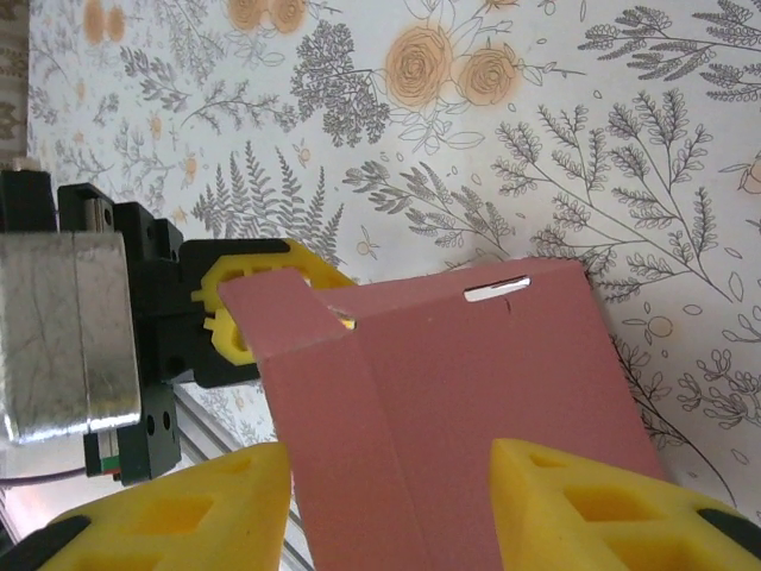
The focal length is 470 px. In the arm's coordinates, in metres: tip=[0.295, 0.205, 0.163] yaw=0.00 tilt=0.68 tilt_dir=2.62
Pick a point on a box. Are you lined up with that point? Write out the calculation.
Box: at (447, 393)
Where the gripper would land, going straight down: (517, 366)
Gap right in the image ≈ -0.010 m
Gap up in the image ≈ -0.001 m
Image right, in the arm's axes = (cos(yaw), sin(yaw)) = (cos(0.00), sin(0.00)) = (1.000, 0.000)
Image up, in the arm's axes = (-sin(yaw), cos(yaw)) = (0.000, 1.000)
Move = gap right · image right + gap up · image up = -0.010 · (1.000, 0.000) + (-0.001) · (0.000, 1.000) = (-0.010, -0.001) m
New position = tip + move = (0.295, 0.205) + (-0.010, -0.001) = (0.285, 0.204) m
Length of the move = √((-0.010)² + (-0.001)²) = 0.010 m
Lined up (within 0.02 m)? 0.010 < 0.02, so yes
